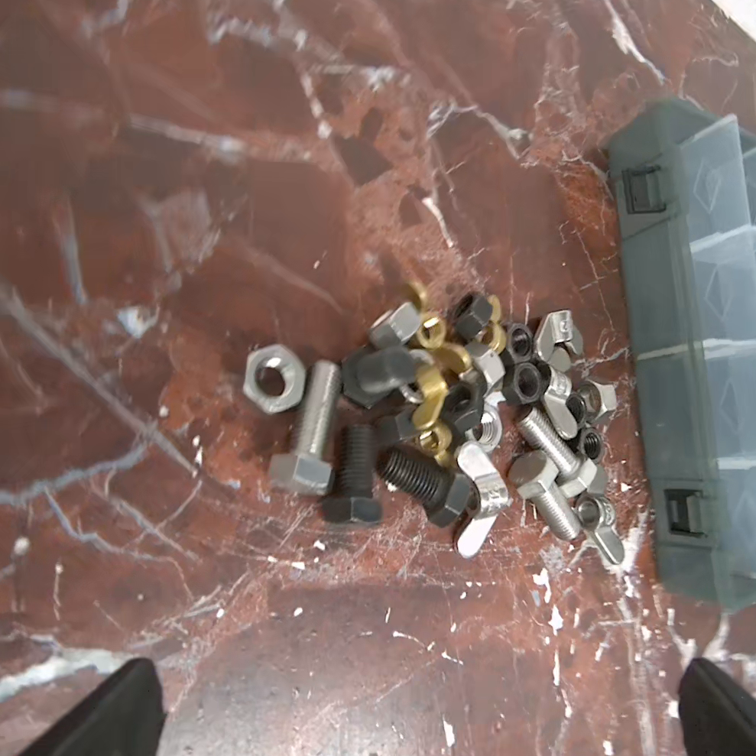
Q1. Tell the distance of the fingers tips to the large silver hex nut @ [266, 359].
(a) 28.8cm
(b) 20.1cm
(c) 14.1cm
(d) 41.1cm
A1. (c)

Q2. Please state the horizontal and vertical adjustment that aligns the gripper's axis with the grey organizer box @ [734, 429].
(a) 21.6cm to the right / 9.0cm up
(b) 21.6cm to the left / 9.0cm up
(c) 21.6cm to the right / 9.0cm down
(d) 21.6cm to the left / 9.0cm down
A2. (c)

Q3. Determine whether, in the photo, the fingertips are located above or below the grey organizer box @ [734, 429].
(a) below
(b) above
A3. (a)

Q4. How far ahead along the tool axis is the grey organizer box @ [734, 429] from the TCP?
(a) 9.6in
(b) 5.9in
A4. (a)

